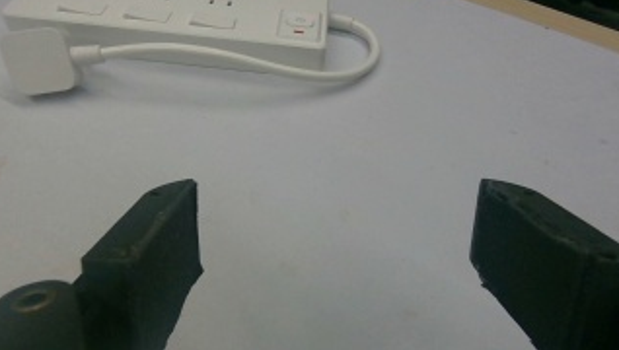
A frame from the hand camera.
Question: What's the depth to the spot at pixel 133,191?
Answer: Approximately 21.7 cm.

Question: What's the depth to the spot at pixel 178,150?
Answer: Approximately 23.8 cm.

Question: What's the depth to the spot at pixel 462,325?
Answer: Approximately 18.8 cm.

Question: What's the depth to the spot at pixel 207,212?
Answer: Approximately 21.3 cm.

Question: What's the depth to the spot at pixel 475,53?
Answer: Approximately 33.3 cm.

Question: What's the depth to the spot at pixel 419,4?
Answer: Approximately 37.6 cm.

